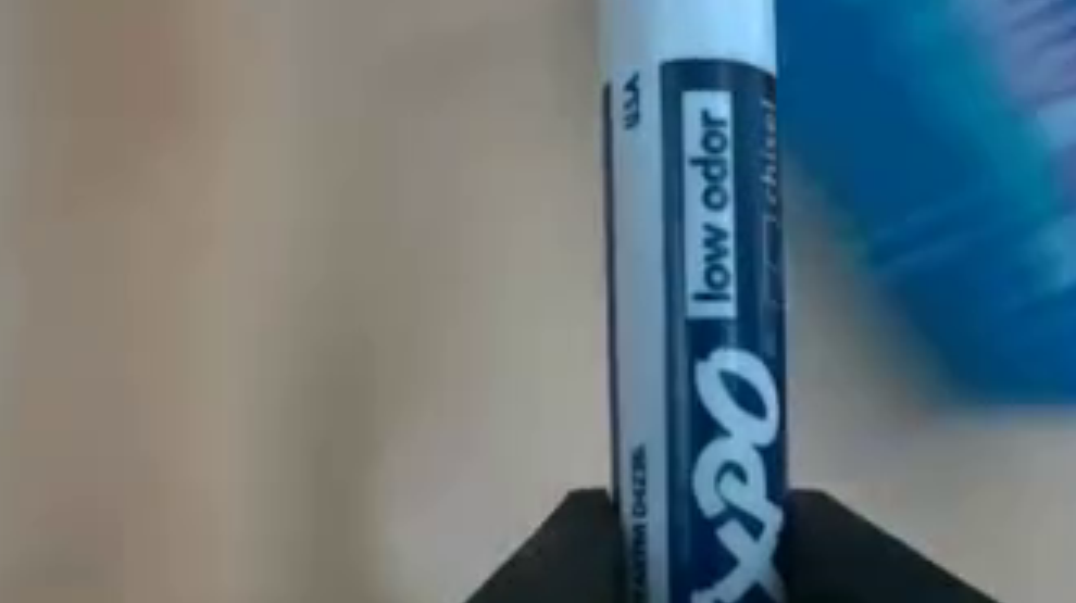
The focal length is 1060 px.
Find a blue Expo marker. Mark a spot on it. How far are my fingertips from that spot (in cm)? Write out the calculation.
Where the fingertips would meet: pixel (700, 524), depth ~ 10.9 cm
Blue Expo marker: pixel (689, 311), depth ~ 9.4 cm
Forward = object depth - fingertip depth = 9.4 - 10.9 = -1.5 cm
Right of the fingertips ~ -0.2 cm
Down from the fingertips ~ -2.1 cm
Distance = sqrt(forward**2 + right**2 + down**2) = sqrt((-1.5)**2 + (-0.2)**2 + (-2.1)**2) = 2.6 cm
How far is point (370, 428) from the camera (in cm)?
17.7
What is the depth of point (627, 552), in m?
0.094
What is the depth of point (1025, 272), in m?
0.206
